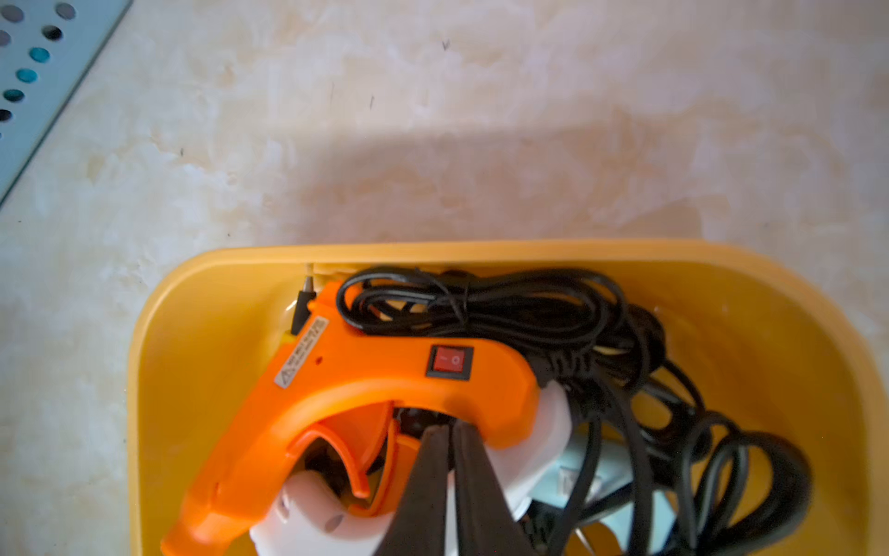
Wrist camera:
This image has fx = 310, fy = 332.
> For the fingers to point straight at the yellow box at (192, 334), how much horizontal and vertical travel is needed in cm? No need to be exact. Tell me briefly.
Just 12cm to the left and 0cm up.
> Tell me the along-axis distance from the gripper's tips to the yellow box. (in cm) No need to be exact. Tell me briefly.
Something like 5cm.
